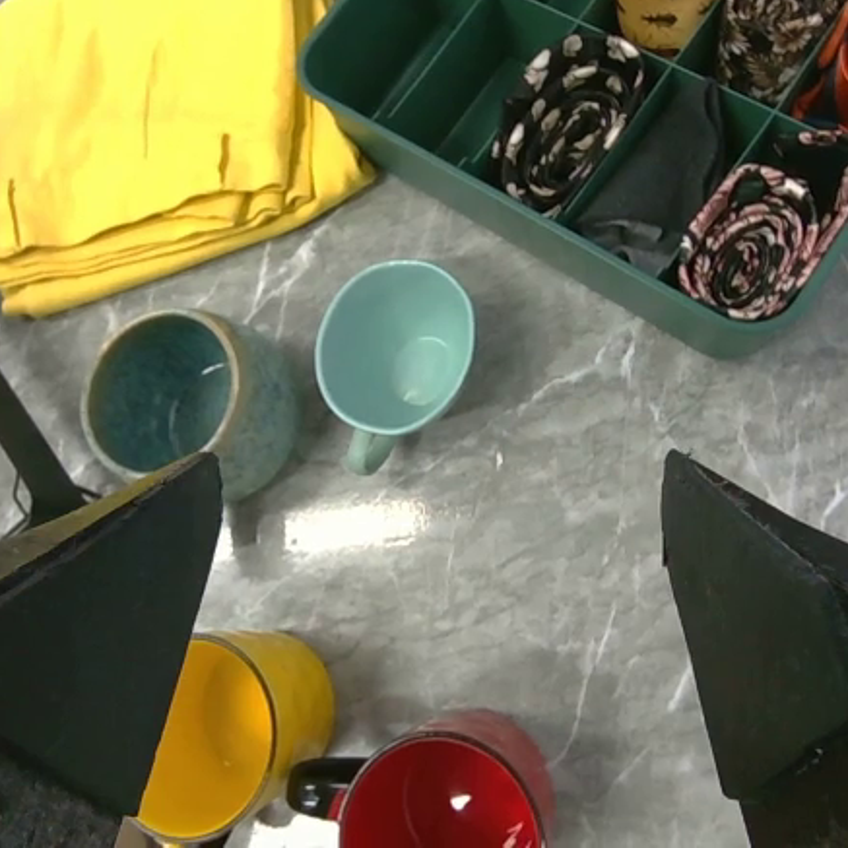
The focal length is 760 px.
Let me know if the red cup located at (458,781) or the yellow cloth located at (148,140) is nearer to the fingertips.
Answer: The red cup.
The yellow cup located at (251,713): still ahead of the fingertips after they advance 1 in in the direction they face?
Answer: Yep.
Camera view: the yellow cup located at (251,713) left or right of the gripper?
Answer: Left.
